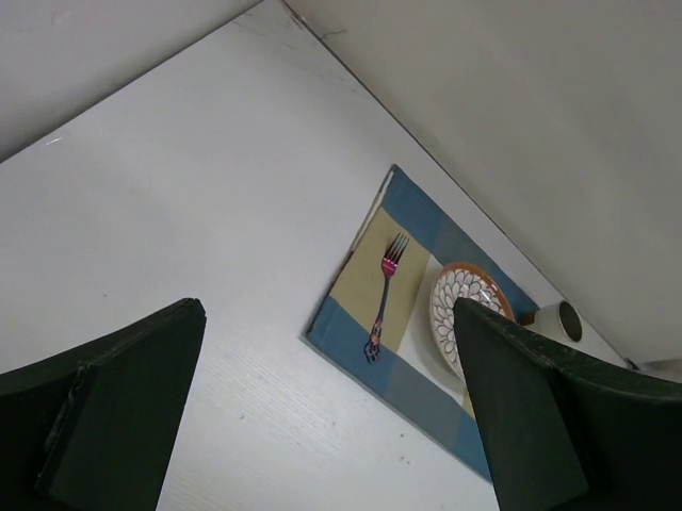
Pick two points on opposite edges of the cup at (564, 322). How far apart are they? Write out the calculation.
True span ≈ 8.6 cm
Edge pixels: (537, 312), (582, 329)
Span in the image = √((582 − 537)² + (329 − 312)²) = 48 px
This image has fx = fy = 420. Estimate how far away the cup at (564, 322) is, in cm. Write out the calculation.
Distance = focal length × true span / span in the image = 420 × 8.6 / 48 = 75.2 cm
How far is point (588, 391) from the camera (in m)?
0.07
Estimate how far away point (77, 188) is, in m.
0.41
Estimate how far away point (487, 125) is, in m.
0.74
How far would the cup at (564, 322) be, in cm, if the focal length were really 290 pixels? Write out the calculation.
Distance = focal length × true span / span in the image = 290 × 8.6 / 48 = 52.0 cm
